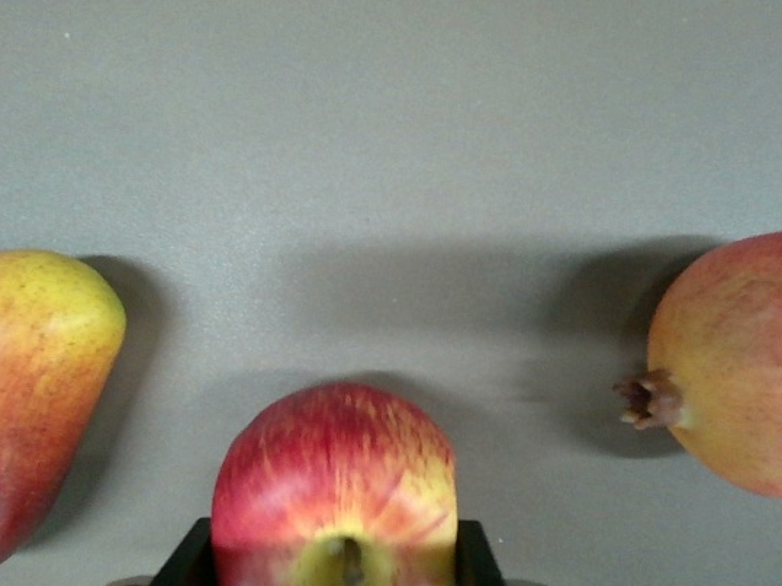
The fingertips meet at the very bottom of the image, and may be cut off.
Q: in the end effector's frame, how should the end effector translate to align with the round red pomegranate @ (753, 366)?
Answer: Approximately 101 mm to the right and 61 mm up.
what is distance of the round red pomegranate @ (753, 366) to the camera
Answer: Roughly 133 mm.
